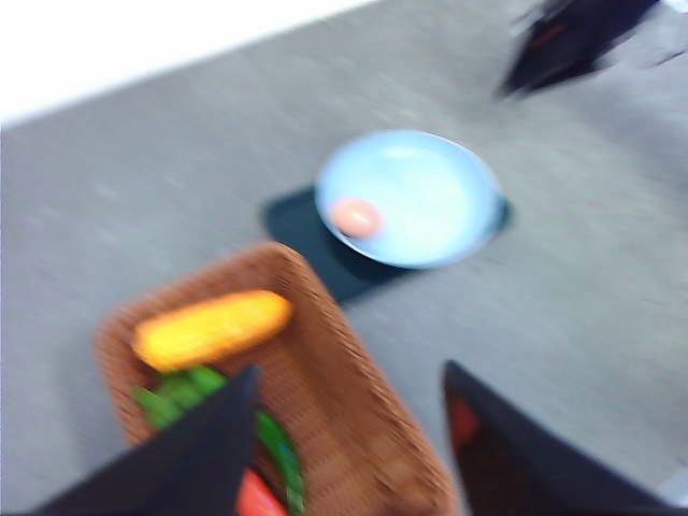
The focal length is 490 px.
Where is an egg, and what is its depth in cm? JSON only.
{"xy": [355, 217], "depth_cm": 54.4}
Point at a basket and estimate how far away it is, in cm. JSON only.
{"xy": [369, 461], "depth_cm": 41.8}
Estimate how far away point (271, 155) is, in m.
0.656
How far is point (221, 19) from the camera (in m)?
0.758
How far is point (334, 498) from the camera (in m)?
0.402
